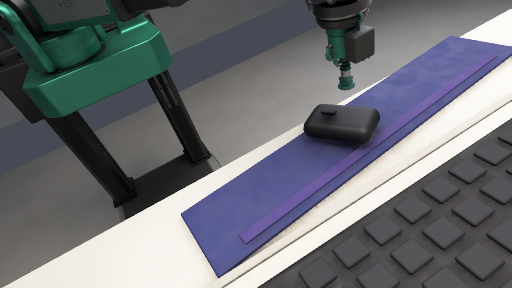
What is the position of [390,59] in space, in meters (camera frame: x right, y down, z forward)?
(0.915, -0.575, 2.056)

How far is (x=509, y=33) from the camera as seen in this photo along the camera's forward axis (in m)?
0.611

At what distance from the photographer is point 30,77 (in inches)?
29.44

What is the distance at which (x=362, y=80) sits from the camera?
194.9 centimetres

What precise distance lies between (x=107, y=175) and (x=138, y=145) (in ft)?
2.921

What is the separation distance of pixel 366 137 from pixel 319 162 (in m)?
0.078

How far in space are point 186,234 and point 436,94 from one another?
463 mm

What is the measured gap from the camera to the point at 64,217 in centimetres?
166.3

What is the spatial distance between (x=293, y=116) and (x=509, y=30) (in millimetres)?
1258

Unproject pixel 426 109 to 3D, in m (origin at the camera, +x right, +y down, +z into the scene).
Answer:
(0.277, -0.056, 0.491)

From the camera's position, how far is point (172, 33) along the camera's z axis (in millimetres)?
3093

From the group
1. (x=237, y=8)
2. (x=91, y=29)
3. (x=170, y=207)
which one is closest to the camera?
(x=170, y=207)

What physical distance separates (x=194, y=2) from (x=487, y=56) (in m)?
2.982

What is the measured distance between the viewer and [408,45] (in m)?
2.136

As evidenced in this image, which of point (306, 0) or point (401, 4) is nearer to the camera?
point (306, 0)

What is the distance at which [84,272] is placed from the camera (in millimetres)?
426

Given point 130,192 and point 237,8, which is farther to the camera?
point 237,8

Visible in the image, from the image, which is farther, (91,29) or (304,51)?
(304,51)

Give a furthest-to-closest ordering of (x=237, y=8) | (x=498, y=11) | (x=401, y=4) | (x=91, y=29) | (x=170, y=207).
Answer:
(x=237, y=8)
(x=401, y=4)
(x=498, y=11)
(x=91, y=29)
(x=170, y=207)

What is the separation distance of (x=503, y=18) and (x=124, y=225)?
0.867m

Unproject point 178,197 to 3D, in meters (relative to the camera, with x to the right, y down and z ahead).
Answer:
(-0.126, 0.087, 0.492)

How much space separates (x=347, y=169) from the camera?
43.9 cm

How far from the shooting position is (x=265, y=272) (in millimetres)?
332
